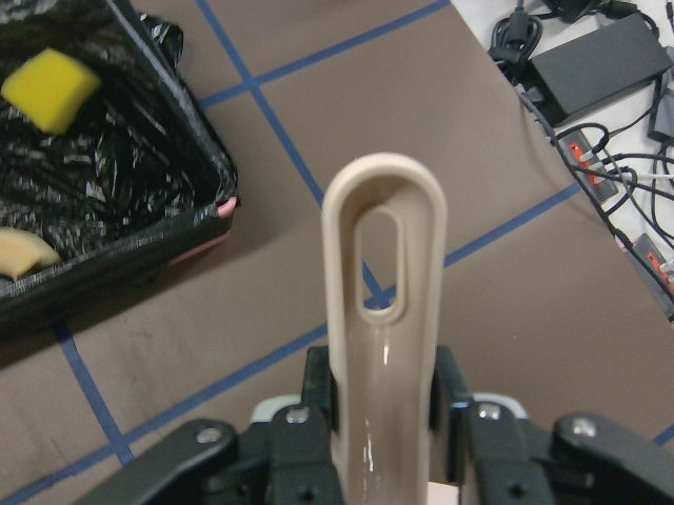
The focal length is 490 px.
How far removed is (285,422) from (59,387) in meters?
0.349

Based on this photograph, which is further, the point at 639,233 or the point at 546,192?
the point at 639,233

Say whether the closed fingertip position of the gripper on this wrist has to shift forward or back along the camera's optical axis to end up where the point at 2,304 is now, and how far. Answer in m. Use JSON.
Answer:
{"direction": "forward", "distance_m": 0.140}

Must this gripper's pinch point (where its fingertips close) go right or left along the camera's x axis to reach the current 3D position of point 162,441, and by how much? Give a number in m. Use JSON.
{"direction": "left", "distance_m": 0.049}

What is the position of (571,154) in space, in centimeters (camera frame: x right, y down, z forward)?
(24.7, -10.6, 53.7)

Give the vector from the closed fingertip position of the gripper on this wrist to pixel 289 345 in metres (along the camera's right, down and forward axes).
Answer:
(-0.058, 0.040, 0.253)

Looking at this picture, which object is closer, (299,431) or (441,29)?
(299,431)

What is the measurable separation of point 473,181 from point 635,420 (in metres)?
0.263

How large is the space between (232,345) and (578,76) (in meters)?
0.499

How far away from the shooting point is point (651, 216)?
1.795 feet

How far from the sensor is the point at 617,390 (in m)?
0.447

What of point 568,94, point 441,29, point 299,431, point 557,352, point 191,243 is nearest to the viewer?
point 299,431

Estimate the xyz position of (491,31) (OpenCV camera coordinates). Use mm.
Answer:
(180, -273, 607)

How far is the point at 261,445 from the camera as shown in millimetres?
105

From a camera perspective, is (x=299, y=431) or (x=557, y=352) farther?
(x=557, y=352)

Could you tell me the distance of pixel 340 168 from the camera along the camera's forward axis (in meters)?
0.456

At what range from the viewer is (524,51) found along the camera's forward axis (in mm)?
578

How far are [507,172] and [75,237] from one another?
39.3cm

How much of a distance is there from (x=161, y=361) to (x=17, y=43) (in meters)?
0.271

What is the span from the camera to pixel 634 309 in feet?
1.534

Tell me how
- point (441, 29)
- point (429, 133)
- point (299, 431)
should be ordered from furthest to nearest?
point (441, 29) > point (429, 133) > point (299, 431)

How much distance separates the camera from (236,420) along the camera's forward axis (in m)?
0.394

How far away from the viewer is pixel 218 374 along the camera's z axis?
0.399 meters

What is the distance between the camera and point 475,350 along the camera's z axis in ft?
1.430

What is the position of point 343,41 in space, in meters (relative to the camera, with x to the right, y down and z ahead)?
(-0.001, -0.209, 0.490)

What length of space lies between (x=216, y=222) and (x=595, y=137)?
1.505ft

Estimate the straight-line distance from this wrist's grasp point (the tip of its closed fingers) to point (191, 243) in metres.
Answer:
0.243
